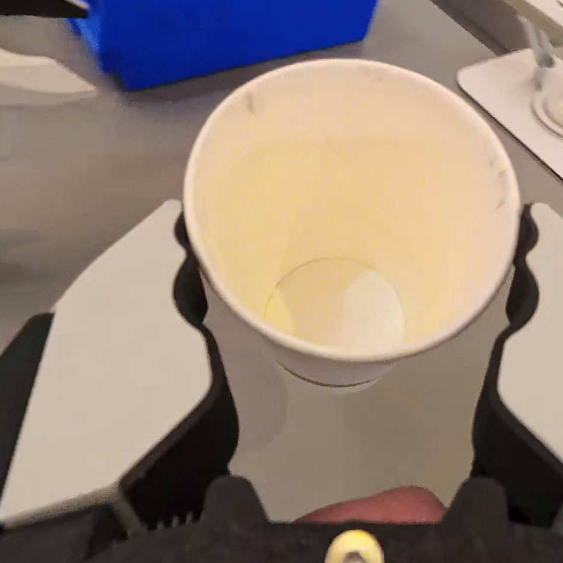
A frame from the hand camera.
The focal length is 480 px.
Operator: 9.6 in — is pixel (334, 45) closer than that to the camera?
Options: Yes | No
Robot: No
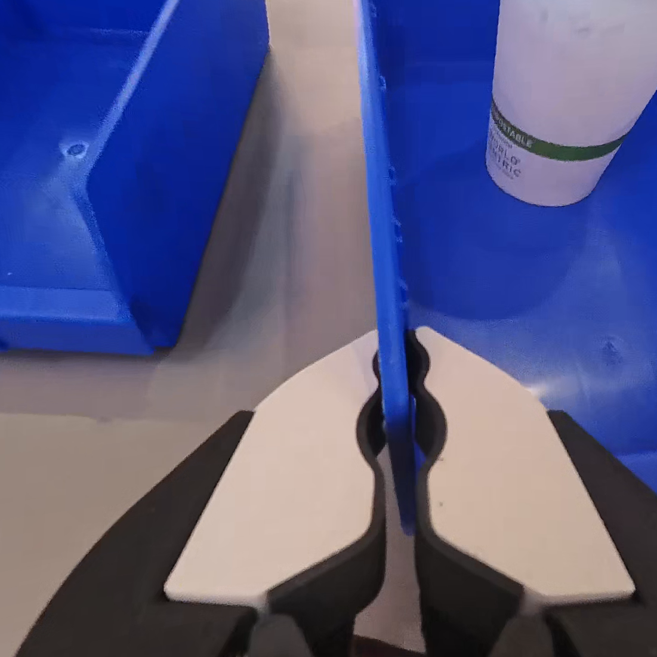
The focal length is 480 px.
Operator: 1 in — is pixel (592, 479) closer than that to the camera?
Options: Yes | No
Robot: No
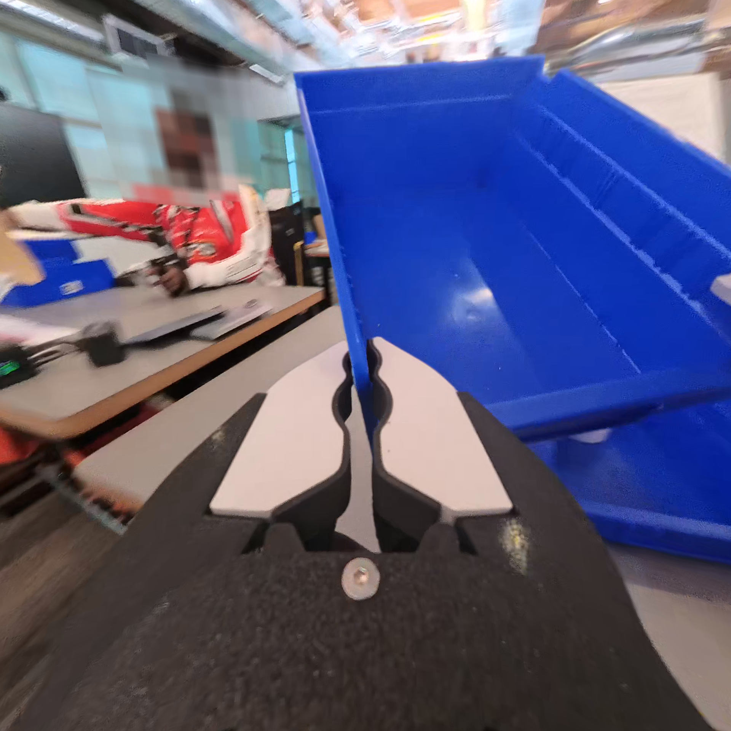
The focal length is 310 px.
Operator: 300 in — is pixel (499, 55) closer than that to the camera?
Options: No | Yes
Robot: Yes
